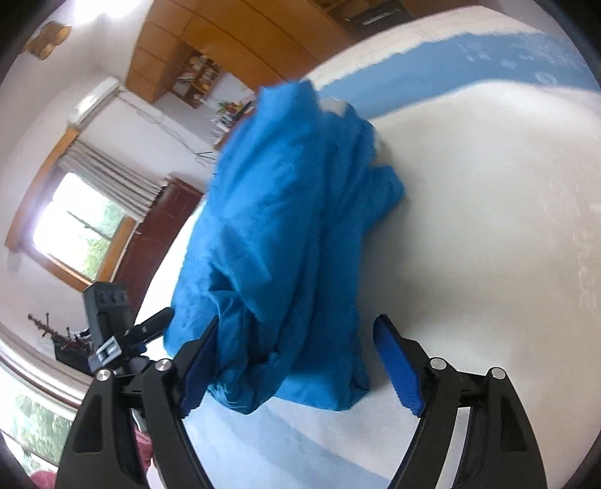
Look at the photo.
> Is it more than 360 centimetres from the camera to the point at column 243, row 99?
no
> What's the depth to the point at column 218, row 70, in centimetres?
Maybe 192.9 centimetres.
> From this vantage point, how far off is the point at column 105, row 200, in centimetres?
Around 186.0 centimetres.
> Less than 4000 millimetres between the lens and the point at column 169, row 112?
yes
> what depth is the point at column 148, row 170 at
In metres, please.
That's 2.137 metres.
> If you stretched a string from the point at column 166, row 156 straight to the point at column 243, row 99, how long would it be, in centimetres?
The distance is about 124.3 centimetres.
